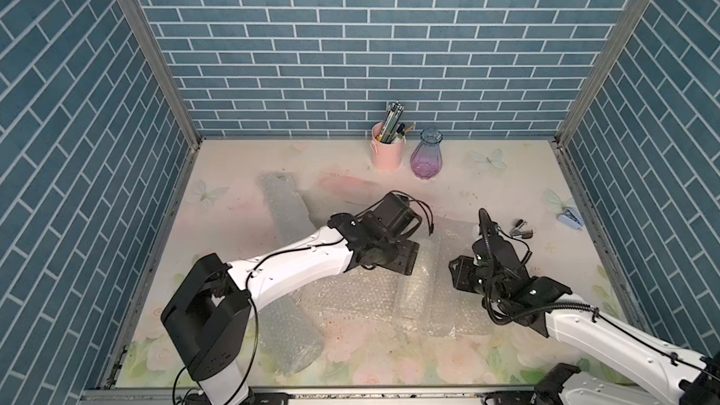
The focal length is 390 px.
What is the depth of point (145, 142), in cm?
100.0
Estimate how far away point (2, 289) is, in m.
0.609
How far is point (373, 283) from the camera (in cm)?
93.0
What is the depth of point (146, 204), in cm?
101.0
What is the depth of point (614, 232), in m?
1.031
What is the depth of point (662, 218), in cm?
86.0
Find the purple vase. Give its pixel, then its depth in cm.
(427, 157), 107.3 cm
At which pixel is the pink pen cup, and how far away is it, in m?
(386, 156), 1.123 m
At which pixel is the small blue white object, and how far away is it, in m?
(570, 218), 1.031 m
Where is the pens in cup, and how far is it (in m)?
(392, 130), 1.101 m
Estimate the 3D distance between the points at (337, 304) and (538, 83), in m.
0.822
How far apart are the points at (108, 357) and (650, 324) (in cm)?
124.4
